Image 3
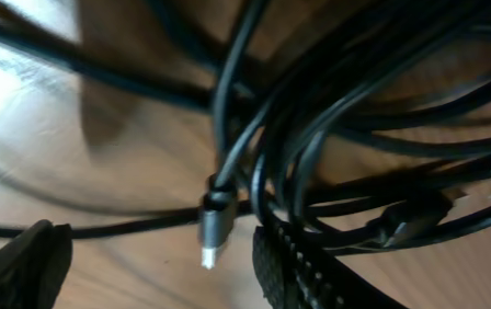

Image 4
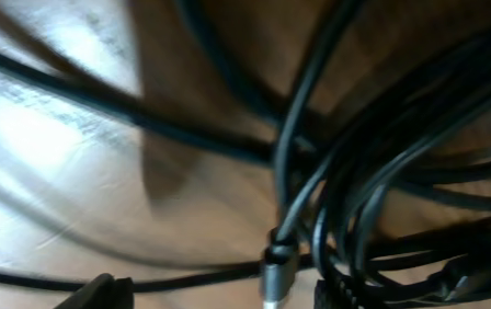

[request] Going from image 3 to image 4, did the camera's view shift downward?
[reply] no
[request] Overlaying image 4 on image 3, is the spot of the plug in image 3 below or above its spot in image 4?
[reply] above
